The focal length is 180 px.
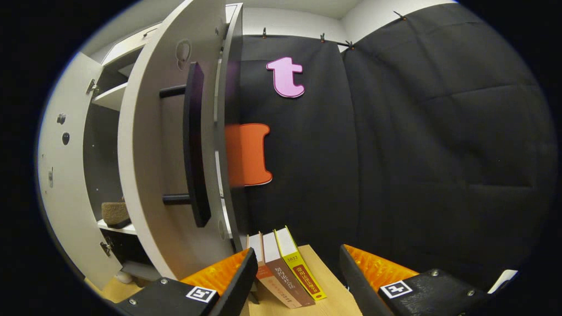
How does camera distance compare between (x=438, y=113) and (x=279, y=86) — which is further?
(x=279, y=86)

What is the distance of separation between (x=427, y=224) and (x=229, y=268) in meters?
0.766

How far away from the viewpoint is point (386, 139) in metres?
0.677

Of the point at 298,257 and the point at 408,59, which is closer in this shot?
the point at 298,257

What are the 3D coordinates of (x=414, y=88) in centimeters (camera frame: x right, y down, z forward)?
(54.3, -34.0, 51.3)

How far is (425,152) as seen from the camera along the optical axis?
51.2 cm

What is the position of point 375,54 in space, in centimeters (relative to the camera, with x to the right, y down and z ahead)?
(46.4, -61.6, 65.1)

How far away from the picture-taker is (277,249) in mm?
362

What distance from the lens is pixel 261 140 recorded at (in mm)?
723

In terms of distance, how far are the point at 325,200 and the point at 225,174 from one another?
0.570 meters

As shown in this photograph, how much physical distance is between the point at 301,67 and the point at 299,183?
0.620m

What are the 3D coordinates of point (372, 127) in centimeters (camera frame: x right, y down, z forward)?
(43.4, -16.9, 74.5)

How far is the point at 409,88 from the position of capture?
0.534m

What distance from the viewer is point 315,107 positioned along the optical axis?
751 millimetres

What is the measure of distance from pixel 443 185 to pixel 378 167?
1.080 ft

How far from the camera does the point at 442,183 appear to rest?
440mm

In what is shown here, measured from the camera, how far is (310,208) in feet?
2.410

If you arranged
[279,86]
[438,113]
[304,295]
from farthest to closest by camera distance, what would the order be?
1. [279,86]
2. [438,113]
3. [304,295]

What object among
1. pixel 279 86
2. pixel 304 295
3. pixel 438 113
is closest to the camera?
pixel 304 295

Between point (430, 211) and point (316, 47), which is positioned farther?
point (316, 47)

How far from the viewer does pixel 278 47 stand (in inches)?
29.04

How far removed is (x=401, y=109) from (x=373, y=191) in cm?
45.7

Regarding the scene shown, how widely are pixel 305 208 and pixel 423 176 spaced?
530 millimetres
